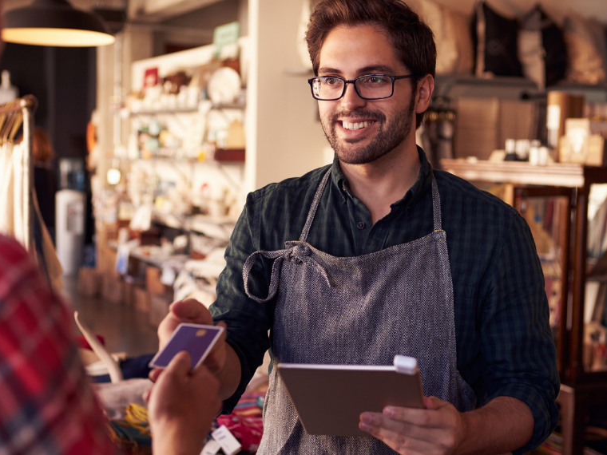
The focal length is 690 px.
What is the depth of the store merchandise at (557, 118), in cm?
400.8
